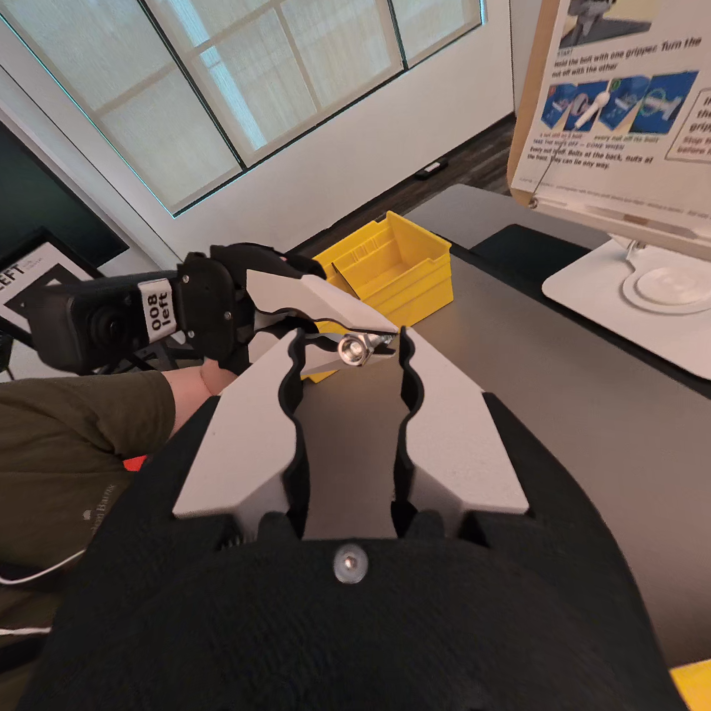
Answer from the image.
If I'm looking through this camera, how far away is the surface at (274, 284)? Answer: Roughly 185 mm
Given 1000 mm, is the surface at (253, 169) nearer the camera than that? Yes or no? Answer: No
Depth estimate for the surface at (594, 346), please. Answer: Roughly 344 mm
Is the separation between the surface at (431, 69) and the camera under 2000 mm? Yes or no? Answer: No
What depth would a depth sensor at the camera report for the surface at (389, 477)? Answer: Roughly 345 mm
I'd like the distance from the camera to the surface at (319, 37). Answer: Roughly 2165 mm
For this image, determine the depth of the surface at (627, 305). Answer: Roughly 354 mm
Roughly how far is the surface at (253, 169) from the surface at (274, 284) in the actual scene? Answer: Roughly 2791 mm
